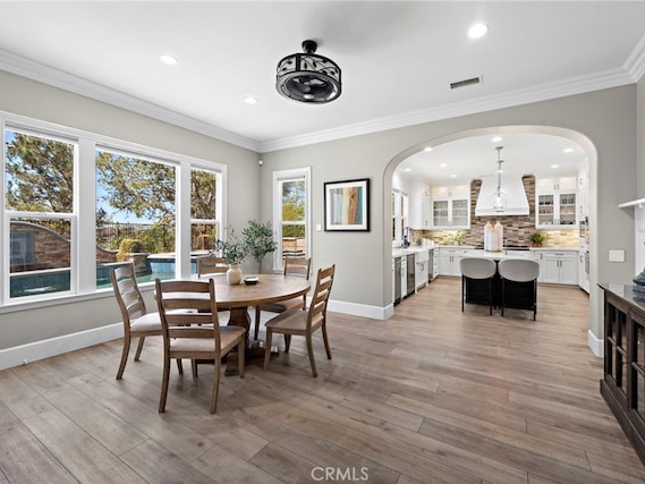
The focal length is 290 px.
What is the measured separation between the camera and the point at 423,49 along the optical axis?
2446mm

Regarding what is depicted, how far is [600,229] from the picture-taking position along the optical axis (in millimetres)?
2780

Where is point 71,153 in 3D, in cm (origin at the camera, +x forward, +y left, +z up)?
(325, 267, 95)

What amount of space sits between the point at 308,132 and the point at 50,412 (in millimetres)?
4198

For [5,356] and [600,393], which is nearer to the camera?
[600,393]

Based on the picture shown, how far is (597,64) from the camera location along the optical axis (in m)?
2.56

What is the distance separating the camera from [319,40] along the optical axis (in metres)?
2.39

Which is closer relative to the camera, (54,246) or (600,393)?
(600,393)

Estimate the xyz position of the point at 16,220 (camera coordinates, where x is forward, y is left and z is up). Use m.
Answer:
(2.92, 2.91, 0.21)

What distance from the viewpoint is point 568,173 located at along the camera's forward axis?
6.68m

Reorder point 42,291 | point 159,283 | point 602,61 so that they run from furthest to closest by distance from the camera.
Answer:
point 42,291 > point 602,61 > point 159,283

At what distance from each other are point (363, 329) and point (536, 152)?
4785mm

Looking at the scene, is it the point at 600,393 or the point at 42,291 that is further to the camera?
the point at 42,291

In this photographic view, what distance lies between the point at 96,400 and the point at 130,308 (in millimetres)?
730

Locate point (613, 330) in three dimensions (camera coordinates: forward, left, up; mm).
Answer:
(1937, -2081, -630)

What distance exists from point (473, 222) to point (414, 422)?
23.8ft

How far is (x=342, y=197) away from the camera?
4.46 metres

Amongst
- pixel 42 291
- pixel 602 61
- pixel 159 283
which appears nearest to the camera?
pixel 159 283

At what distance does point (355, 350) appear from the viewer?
3.06m

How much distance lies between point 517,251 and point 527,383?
5688 millimetres

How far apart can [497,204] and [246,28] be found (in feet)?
20.9

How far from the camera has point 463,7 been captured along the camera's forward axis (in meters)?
1.97

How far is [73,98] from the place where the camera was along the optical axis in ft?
10.4
